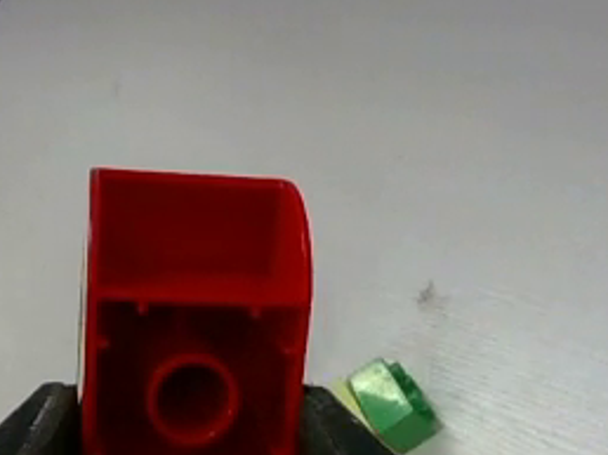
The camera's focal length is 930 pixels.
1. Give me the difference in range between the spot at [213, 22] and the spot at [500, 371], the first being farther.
about 20.3 cm
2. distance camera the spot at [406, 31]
about 55.0 cm
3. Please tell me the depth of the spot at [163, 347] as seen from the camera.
about 13.1 cm
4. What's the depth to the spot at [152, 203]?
about 13.4 cm
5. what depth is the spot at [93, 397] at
about 12.7 cm
